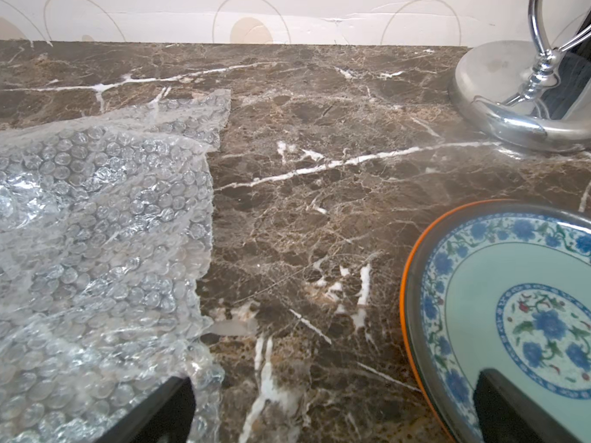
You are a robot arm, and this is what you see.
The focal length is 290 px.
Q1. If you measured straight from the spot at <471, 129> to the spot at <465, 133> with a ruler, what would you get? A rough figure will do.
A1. 9 mm

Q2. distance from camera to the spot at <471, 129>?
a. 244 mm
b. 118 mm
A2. a. 244 mm

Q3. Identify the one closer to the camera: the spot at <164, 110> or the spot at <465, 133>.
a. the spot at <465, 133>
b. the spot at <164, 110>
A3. a. the spot at <465, 133>

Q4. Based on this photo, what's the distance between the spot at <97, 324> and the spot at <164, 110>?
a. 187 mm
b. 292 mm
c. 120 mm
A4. a. 187 mm

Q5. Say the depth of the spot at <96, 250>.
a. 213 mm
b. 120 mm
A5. a. 213 mm

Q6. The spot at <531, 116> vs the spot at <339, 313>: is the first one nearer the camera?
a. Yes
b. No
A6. b. No

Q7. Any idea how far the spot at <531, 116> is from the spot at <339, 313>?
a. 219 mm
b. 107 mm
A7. a. 219 mm

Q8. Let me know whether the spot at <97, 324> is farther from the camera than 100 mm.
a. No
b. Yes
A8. b. Yes

